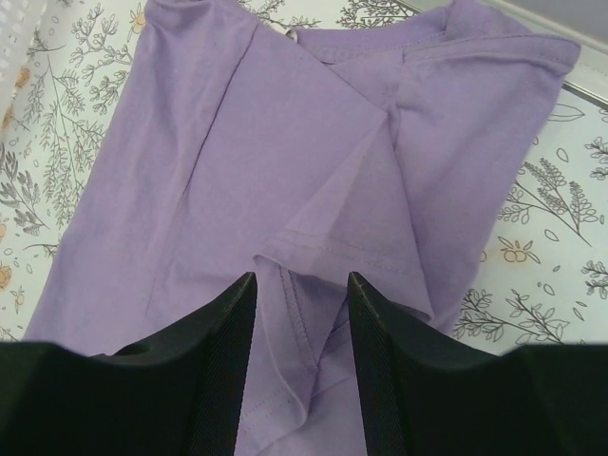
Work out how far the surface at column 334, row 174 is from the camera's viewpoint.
approx. 18.9cm
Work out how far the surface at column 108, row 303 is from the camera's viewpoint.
approx. 23.3cm
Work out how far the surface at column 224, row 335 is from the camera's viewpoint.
approx. 8.9cm
